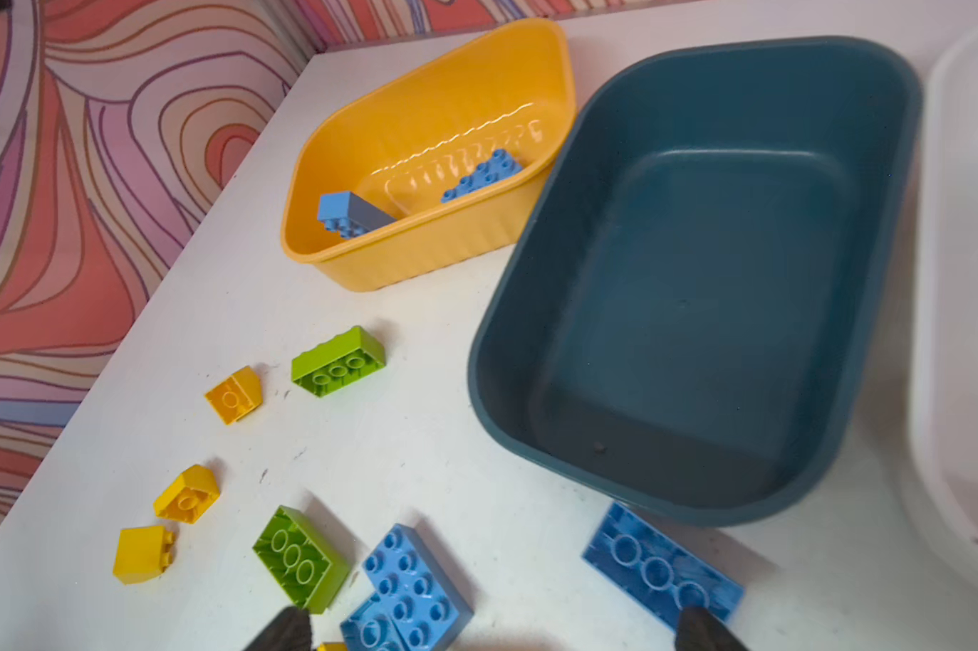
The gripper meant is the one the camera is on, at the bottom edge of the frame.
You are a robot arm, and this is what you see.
<question>How much more must the gripper move forward for its fingers to be level with the blue lego seen at (662, 574)? Report lengths in inches. Roughly is fine. Digits only.</question>
<answer>4</answer>
<question>How far left or right should I steer the arm to line up with the blue lego seen at (662, 574)? Report lengths in inches. Roughly is fine. Digits only. Positive means left.</question>
<answer>-3</answer>
